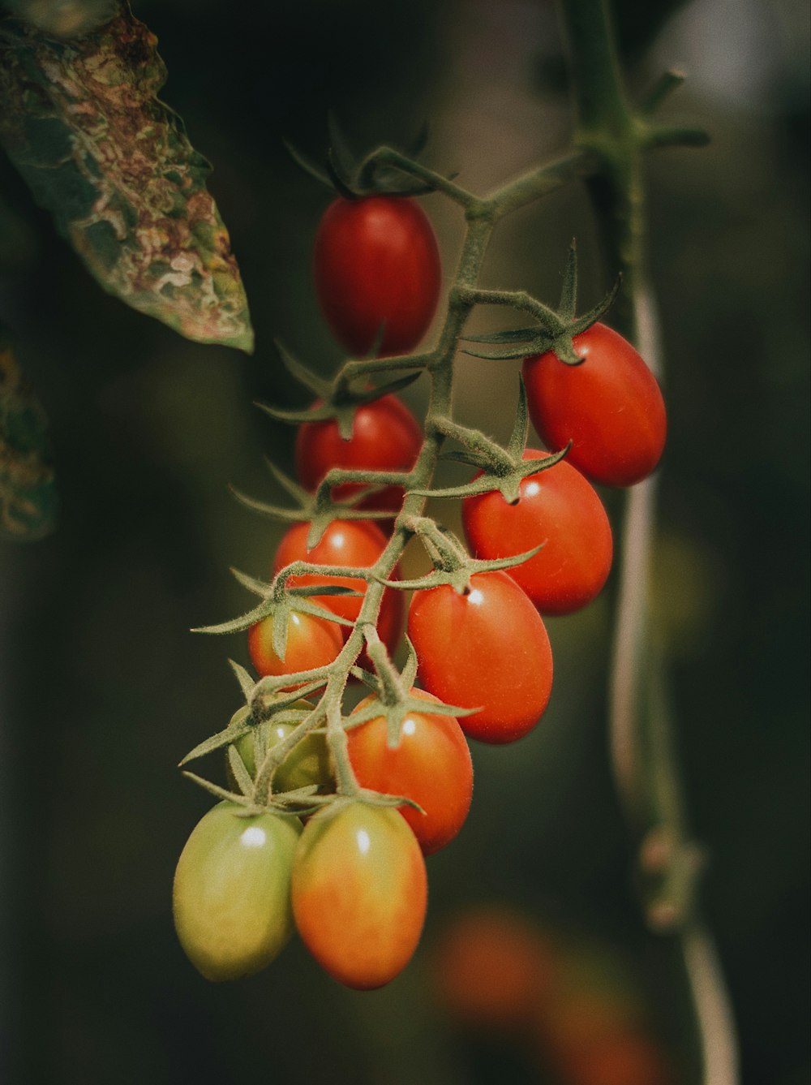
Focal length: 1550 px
How far do you reckon the tomato cluster at (446, 630) is from the red cherry tomato at (360, 893)? Report lengths in centimetres. -> 5.7
Which one is more in the foreground, the red cherry tomato at (360, 893) or the green calyx at (547, 319)? -> red cherry tomato
Guess how far the green unripe tomato at (235, 891) is from the lens. Report lengths in centimetres. -> 28.5
How far does the camera sit from the tomato cluster? Report lengths in centimetres. -> 30.6
i need the depth for the spot at (317, 518)
Report lengths in centimetres. -> 34.3
Say the depth of the spot at (498, 536). Report lengths in centimetres. -> 32.4
